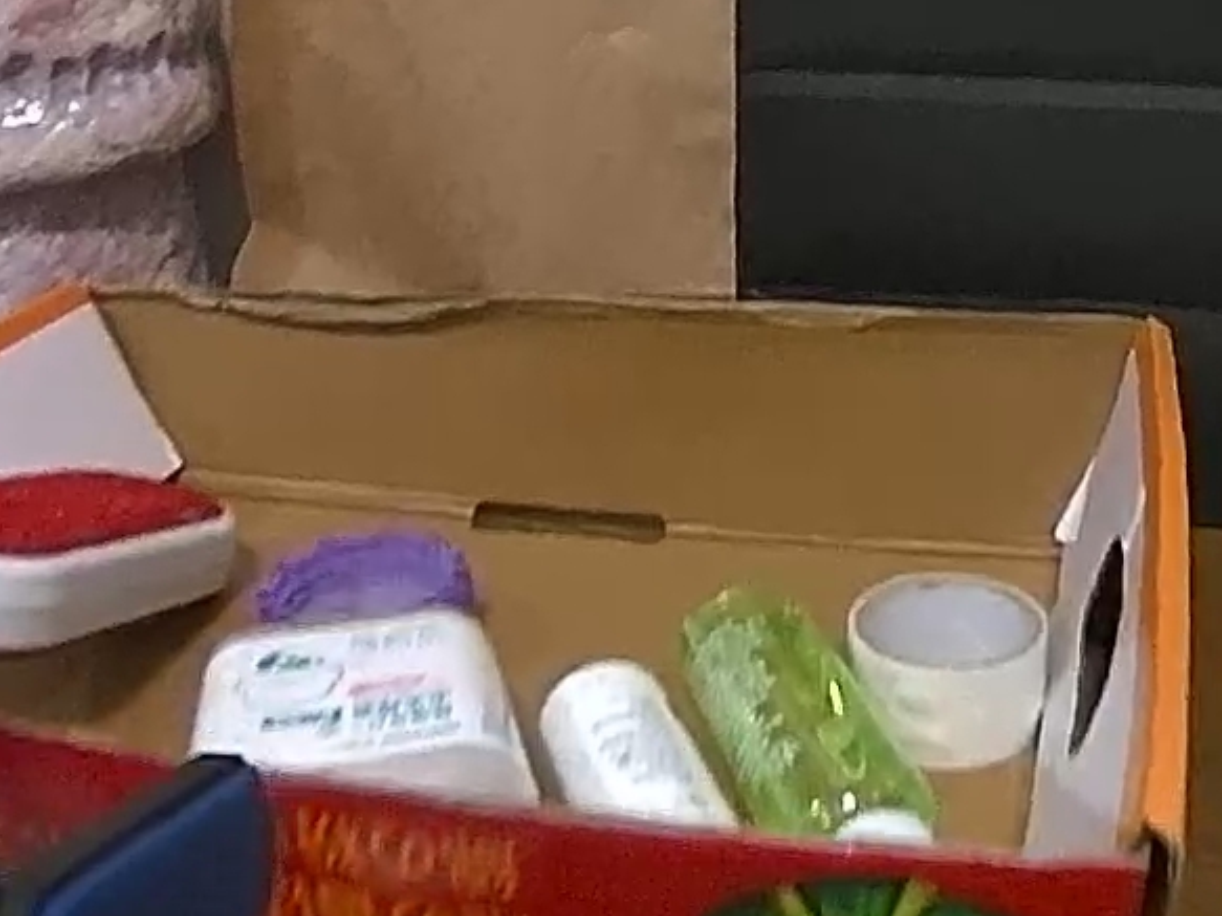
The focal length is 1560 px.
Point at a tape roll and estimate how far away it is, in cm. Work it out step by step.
Location: (942, 652)
Endpoints: (860, 671), (1044, 671)
Size in pixels = 1044 - 860 = 184 px
Actual size ≈ 4.0 cm
Distance = focal length · actual size / size in pixels = 1560 · 4.0 / 184 = 33.9 cm
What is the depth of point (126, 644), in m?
0.380
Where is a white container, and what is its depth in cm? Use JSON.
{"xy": [405, 701], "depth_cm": 28.0}
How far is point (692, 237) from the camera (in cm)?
49.0
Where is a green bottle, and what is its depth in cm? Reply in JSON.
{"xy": [801, 738], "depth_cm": 29.6}
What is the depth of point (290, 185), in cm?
54.8
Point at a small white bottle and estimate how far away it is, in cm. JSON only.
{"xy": [615, 738], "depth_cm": 29.2}
